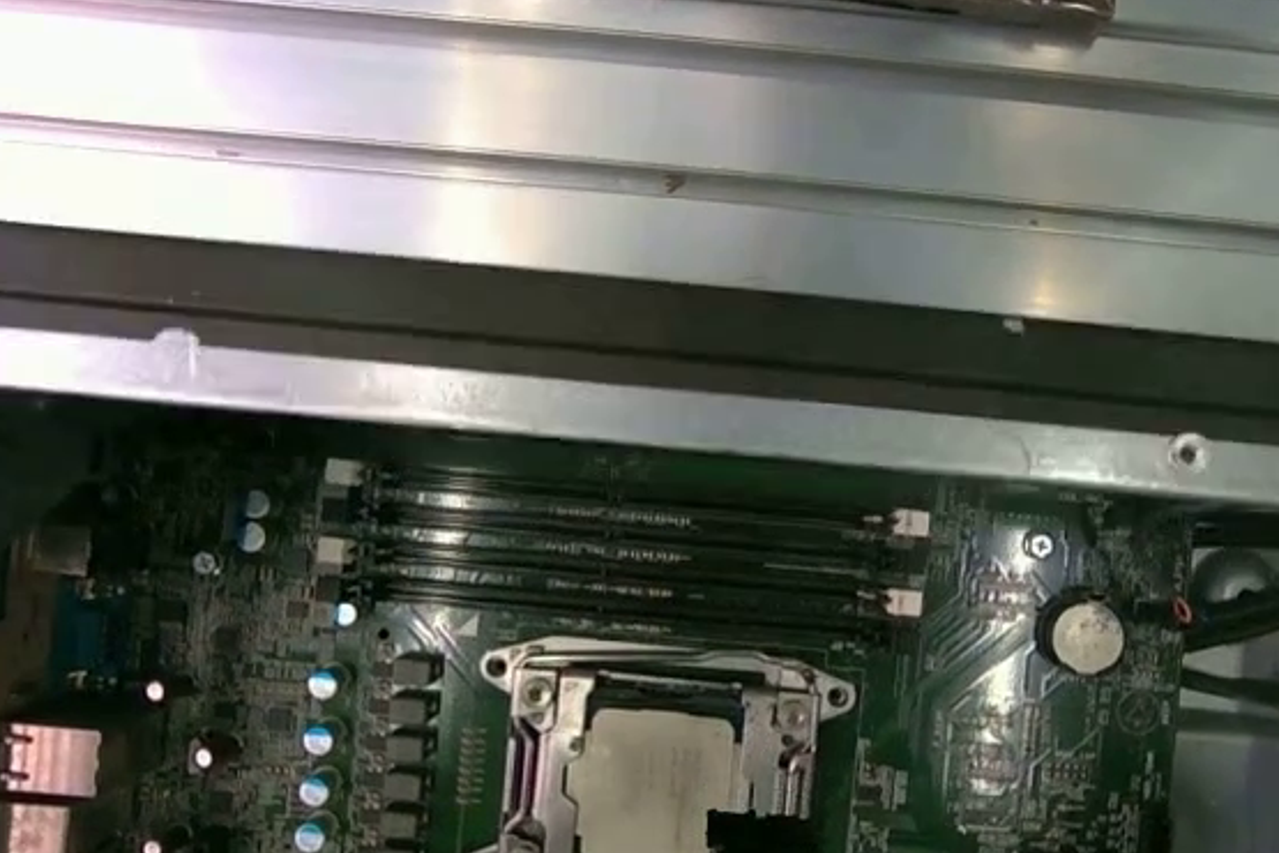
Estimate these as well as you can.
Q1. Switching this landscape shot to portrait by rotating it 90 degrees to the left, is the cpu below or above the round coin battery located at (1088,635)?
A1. below

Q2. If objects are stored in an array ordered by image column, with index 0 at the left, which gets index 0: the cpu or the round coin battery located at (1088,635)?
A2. the cpu

